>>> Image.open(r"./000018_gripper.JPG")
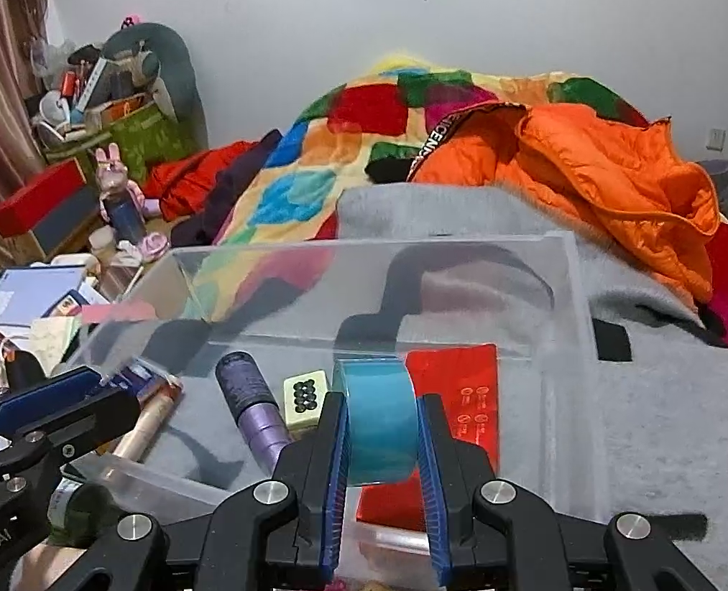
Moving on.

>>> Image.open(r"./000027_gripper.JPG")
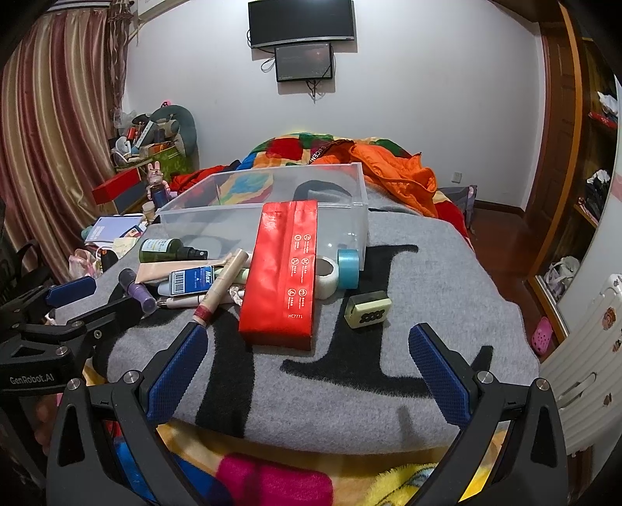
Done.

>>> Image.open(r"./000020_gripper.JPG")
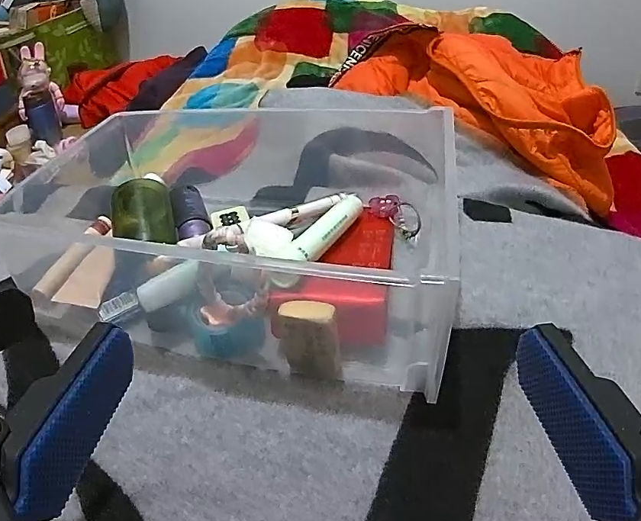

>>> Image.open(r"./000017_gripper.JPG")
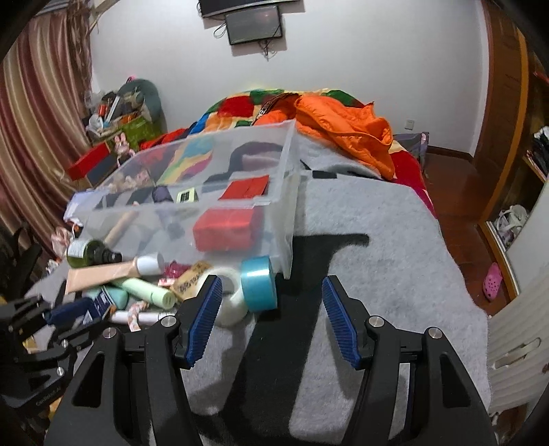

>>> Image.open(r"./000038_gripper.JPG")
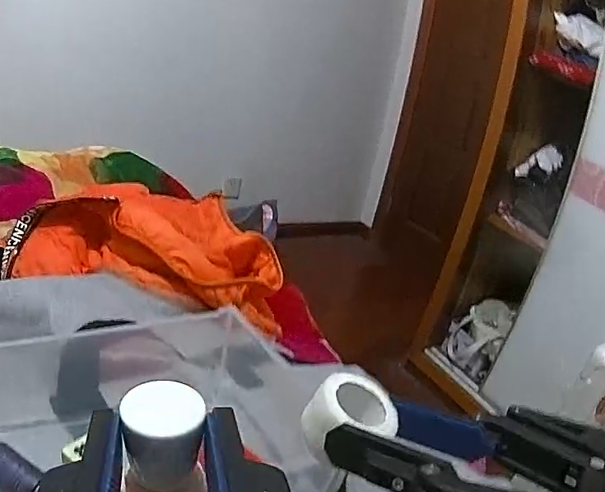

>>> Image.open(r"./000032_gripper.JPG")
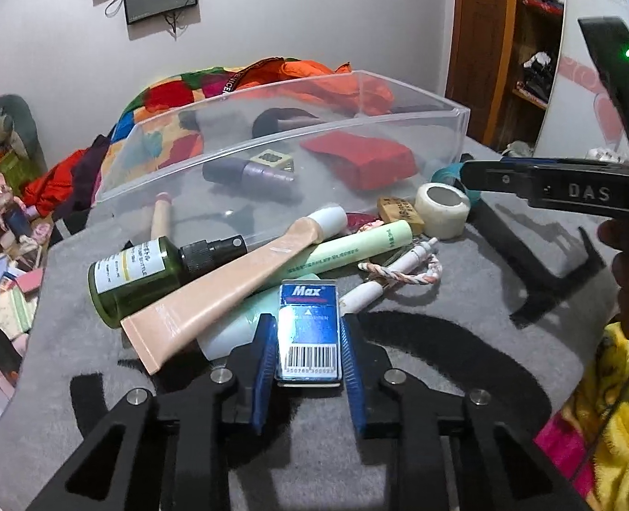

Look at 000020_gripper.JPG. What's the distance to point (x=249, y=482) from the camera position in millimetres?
180 millimeters
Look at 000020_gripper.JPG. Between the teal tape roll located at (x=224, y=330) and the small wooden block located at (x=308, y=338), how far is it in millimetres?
41 millimeters
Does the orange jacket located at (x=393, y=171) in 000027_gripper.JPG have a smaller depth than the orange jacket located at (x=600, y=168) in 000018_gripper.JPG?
nope
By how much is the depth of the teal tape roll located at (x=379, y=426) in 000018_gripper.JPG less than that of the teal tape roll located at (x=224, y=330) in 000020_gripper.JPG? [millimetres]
103 millimeters
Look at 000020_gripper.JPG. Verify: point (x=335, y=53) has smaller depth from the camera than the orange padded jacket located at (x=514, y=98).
nope
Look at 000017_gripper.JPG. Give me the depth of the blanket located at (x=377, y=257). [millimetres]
161 millimeters
